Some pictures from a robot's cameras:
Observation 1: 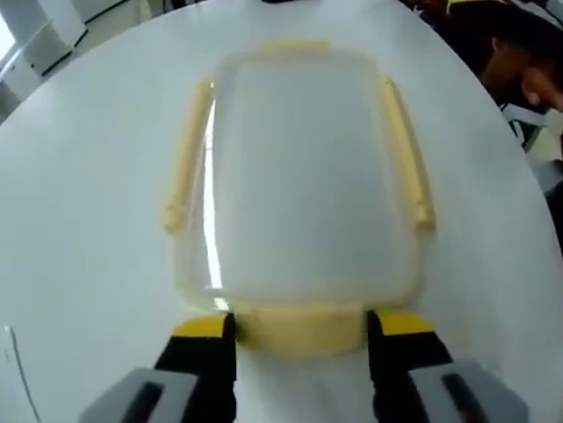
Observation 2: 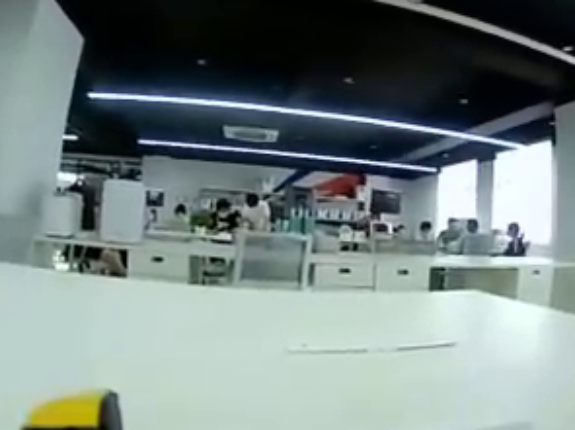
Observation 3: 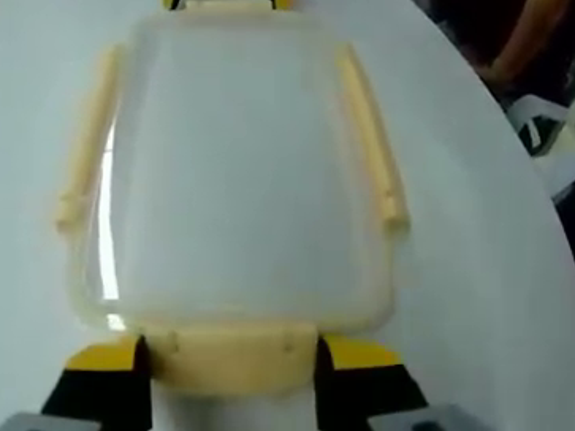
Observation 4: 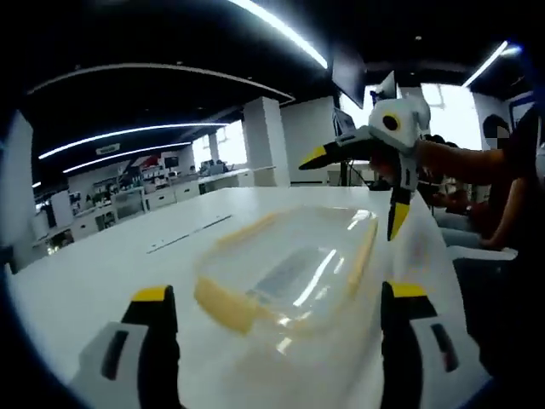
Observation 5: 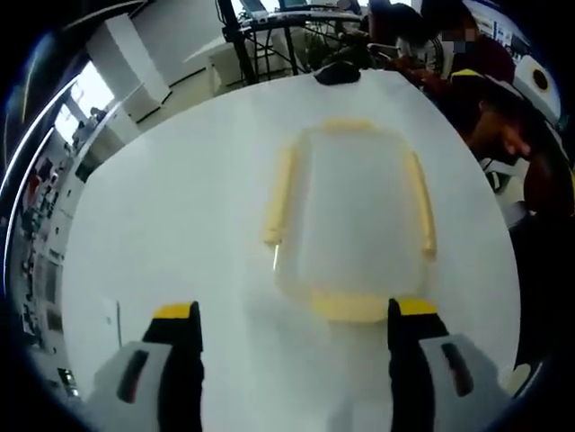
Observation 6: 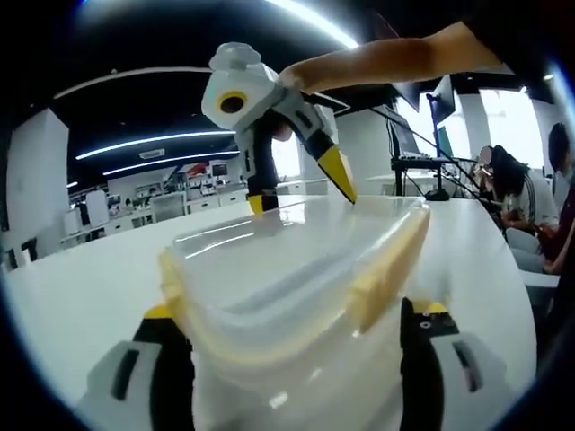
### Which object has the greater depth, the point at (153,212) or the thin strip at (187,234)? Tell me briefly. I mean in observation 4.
The point at (153,212) lies farther out.

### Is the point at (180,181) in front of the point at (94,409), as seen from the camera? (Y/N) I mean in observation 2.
N

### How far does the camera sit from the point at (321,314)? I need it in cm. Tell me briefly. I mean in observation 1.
11.7 centimetres or so.

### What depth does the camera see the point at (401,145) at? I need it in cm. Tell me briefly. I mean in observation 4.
Somewhere near 19.0 centimetres.

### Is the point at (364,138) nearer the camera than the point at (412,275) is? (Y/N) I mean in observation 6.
N

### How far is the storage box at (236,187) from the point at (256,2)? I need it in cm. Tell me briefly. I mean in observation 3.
approx 16.6 centimetres

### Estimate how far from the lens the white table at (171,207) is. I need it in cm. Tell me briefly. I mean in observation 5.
About 23.3 centimetres.

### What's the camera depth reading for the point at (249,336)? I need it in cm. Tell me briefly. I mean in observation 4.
Its depth is about 14.4 centimetres.

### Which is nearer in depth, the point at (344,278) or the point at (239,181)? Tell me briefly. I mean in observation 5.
The closer one is the point at (344,278).

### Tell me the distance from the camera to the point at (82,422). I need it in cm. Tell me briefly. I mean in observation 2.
I'd estimate 8.4 centimetres.

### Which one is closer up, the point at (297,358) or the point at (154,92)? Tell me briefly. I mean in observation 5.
Looks like the point at (297,358).

